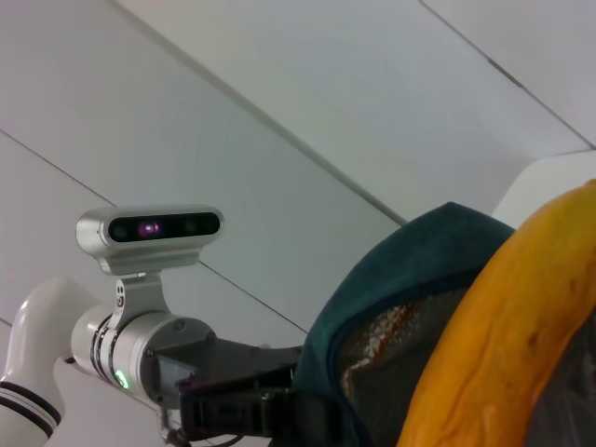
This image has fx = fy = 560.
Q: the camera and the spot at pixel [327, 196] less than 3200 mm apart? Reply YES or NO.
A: YES
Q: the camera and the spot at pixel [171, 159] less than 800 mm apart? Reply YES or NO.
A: NO
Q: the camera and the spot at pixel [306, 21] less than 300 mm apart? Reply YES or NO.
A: NO
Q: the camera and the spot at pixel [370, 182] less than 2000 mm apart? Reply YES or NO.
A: YES
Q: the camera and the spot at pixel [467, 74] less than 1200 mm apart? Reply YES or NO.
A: YES
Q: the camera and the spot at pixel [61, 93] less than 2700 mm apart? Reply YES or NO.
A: YES
